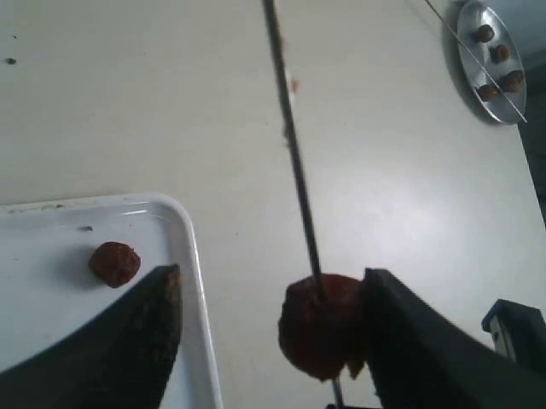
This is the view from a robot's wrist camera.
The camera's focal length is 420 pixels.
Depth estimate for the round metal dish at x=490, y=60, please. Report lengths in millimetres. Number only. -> 690
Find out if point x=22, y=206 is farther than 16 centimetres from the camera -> yes
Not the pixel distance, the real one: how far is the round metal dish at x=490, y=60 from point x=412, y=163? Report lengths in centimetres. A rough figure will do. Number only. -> 31
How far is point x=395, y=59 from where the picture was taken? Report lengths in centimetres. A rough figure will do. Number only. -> 53
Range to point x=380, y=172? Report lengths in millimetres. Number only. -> 474
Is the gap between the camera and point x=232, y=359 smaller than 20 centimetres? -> no
